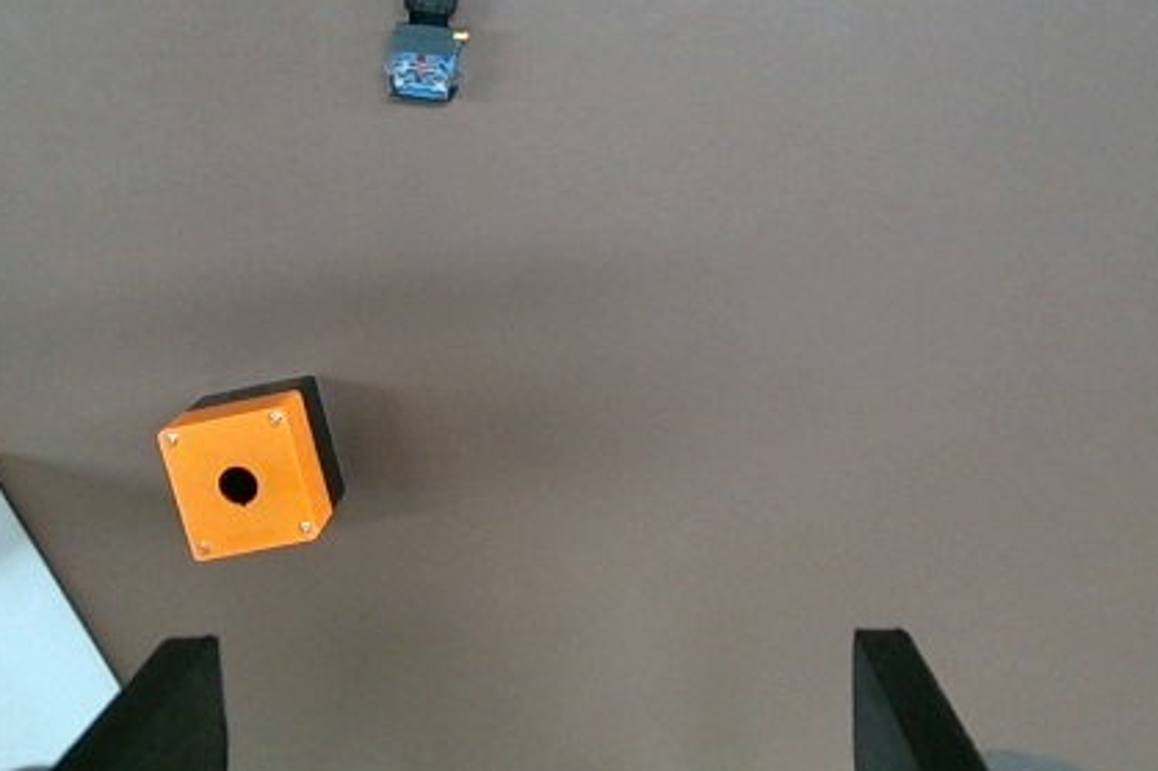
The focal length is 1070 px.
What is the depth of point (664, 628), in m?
0.66
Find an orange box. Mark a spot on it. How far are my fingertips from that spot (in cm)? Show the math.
Where the fingertips would meet: pixel (538, 650), depth ≈ 16.4 cm
Orange box: pixel (250, 457), depth ≈ 57.8 cm
Ahead = object depth - fingertip depth = 57.8 - 16.4 = 41.4 cm
Right of the fingertips ≈ -18.4 cm
Down from the fingertips ≈ 4.6 cm
Straight-line distance = sqrt(ahead^2 + right^2 + down^2) = sqrt(41.4^2 + (-18.4)^2 + 4.6^2) = 45.5 cm
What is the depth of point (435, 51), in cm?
57.5
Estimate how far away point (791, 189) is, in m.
0.61
